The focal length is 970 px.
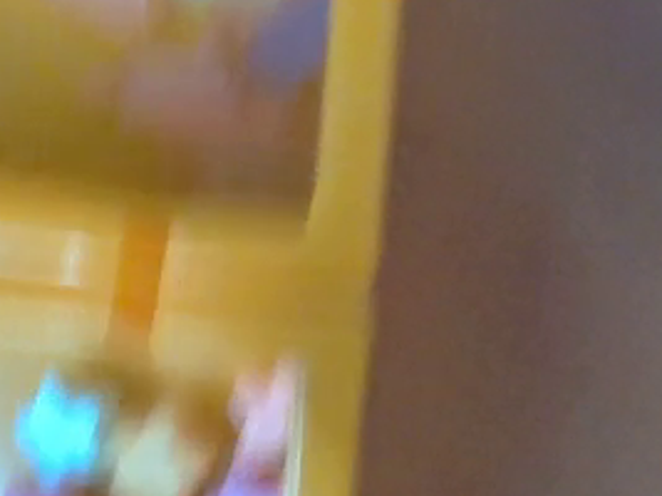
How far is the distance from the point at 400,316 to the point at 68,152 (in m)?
0.087

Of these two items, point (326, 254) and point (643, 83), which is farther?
point (643, 83)

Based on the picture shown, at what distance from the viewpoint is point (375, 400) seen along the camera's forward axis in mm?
213

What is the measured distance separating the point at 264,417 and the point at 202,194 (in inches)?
2.10

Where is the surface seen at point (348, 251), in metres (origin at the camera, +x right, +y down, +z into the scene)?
(0.003, 0.001, 0.145)

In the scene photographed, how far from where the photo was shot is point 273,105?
220 mm

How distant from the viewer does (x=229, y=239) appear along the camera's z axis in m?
0.146

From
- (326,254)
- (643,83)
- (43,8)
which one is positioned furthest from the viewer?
(43,8)

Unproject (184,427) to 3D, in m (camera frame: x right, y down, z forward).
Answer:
(-0.032, 0.039, 0.212)

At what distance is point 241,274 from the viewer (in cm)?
14.6

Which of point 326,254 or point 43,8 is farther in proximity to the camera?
point 43,8

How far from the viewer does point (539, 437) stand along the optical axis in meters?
0.207

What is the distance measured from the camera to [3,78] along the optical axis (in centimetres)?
23.2

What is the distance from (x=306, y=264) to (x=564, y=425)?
8.8 cm

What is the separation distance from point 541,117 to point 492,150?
13 millimetres

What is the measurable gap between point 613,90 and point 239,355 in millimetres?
108

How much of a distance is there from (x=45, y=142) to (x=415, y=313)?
96 mm

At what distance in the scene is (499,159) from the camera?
21.1 cm

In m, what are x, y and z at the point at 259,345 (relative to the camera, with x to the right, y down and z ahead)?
(-0.011, 0.015, 0.146)

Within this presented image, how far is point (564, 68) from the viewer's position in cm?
20.9

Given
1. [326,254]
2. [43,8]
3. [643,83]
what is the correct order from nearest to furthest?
[326,254] < [643,83] < [43,8]

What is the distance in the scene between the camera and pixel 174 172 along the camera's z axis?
22.3 cm

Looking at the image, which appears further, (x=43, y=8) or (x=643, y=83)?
(x=43, y=8)
